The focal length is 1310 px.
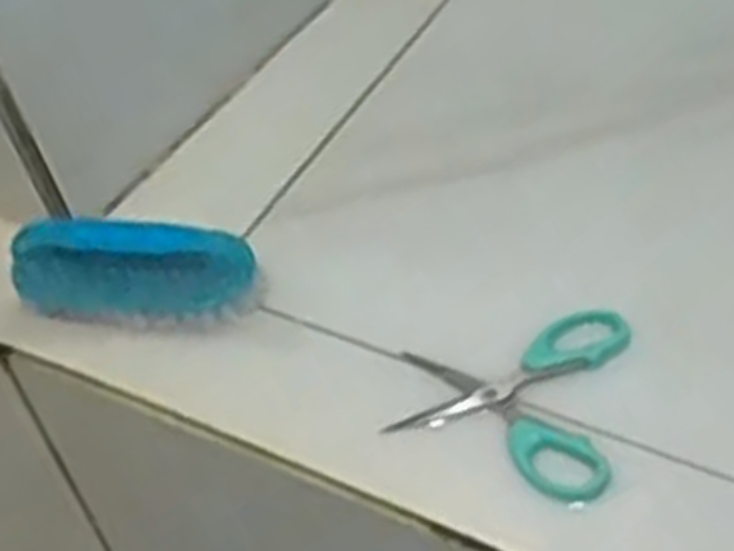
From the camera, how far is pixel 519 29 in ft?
2.677

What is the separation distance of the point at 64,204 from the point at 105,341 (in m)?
0.077

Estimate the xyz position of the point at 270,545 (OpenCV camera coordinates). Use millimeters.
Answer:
(-65, 187, 928)

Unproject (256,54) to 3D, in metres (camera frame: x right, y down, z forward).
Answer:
(-0.063, -0.130, 0.795)

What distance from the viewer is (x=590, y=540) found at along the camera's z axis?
54.8 cm

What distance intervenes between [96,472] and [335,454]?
13.88 inches

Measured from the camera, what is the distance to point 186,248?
0.662m

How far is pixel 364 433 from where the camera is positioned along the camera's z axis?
1.982 ft

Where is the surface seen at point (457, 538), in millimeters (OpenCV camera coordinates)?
(39, 113, 566)

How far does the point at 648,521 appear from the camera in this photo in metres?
0.549

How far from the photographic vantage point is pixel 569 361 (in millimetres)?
603

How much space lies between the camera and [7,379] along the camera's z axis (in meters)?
0.710

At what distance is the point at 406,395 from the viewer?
61.4 centimetres

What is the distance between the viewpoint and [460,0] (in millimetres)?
834
